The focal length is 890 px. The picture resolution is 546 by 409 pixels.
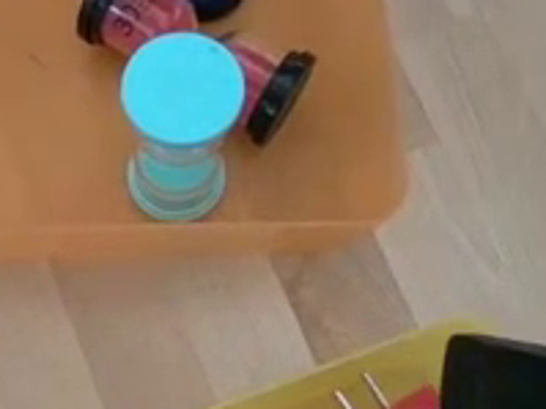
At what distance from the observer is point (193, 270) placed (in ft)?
1.314

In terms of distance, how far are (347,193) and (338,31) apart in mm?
80

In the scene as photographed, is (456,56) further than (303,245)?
Yes

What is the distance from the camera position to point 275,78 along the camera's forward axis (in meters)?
0.386

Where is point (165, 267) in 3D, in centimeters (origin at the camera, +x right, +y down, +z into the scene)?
(-4.9, 2.8, 39.9)

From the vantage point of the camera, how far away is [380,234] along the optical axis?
41.8cm

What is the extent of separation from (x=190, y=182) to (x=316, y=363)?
97mm

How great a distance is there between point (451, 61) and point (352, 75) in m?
0.055

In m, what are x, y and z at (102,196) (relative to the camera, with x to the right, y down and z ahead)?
(-0.079, -0.004, 0.407)

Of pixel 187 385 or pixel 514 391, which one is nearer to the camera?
pixel 514 391

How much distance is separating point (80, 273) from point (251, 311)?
0.078 metres

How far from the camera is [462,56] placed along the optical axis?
0.450 metres

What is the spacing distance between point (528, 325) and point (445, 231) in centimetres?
5.2

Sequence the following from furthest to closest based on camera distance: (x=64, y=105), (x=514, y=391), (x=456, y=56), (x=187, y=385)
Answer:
(x=456, y=56) > (x=64, y=105) > (x=187, y=385) > (x=514, y=391)

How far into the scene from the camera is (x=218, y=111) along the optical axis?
32.0 centimetres

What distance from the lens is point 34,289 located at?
0.389 meters

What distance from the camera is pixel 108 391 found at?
1.247 ft

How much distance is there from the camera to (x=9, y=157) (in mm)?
406

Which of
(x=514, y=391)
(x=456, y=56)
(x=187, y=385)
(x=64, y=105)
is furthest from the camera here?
(x=456, y=56)

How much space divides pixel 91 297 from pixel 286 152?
4.41 inches

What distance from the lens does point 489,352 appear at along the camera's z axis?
0.103 m

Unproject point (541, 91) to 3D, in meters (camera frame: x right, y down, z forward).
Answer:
(0.121, -0.052, 0.449)
